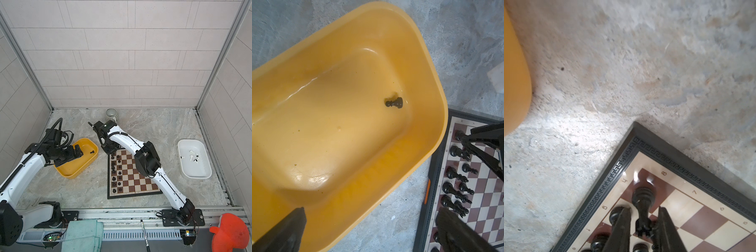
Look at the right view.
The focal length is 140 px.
Relative move from jaws to the black rook @ (644,194)?
Answer: 0.001 m to the right, 0.004 m up, 0.014 m forward
